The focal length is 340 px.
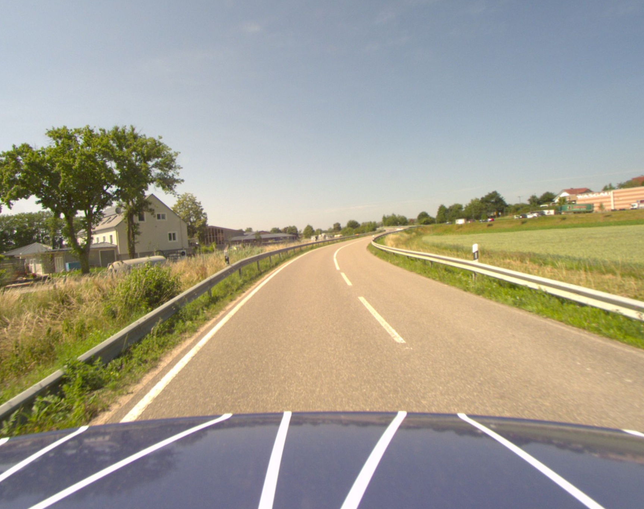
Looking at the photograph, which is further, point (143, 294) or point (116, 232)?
point (116, 232)

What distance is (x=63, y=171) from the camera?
27.6 m

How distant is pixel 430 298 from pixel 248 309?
4.74 m

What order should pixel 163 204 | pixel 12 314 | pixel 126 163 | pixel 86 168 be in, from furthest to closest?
pixel 163 204, pixel 126 163, pixel 86 168, pixel 12 314

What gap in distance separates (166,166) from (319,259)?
2962 cm

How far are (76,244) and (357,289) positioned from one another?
33912mm

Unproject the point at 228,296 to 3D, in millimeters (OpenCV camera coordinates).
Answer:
(-2946, 1291, 10366)

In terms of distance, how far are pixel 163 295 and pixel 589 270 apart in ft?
59.0

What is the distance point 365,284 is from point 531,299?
5116 millimetres

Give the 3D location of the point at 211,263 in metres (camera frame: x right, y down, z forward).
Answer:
(-6.96, 0.54, 20.44)

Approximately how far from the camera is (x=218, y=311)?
25.7 feet

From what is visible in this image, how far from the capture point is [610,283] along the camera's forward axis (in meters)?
14.5

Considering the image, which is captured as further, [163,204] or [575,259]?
[163,204]

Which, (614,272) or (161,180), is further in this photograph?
(161,180)

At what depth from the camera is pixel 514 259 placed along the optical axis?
22.3 m

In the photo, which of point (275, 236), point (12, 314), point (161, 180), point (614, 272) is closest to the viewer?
point (12, 314)

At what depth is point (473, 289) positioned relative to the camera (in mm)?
9704

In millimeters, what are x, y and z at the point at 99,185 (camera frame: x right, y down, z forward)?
(-21837, -6741, 30844)

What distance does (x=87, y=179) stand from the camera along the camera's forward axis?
29.6 meters

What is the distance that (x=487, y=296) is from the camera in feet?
29.8

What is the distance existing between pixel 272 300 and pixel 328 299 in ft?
4.89

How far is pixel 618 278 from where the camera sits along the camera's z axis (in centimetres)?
1505

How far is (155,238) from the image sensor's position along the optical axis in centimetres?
4853
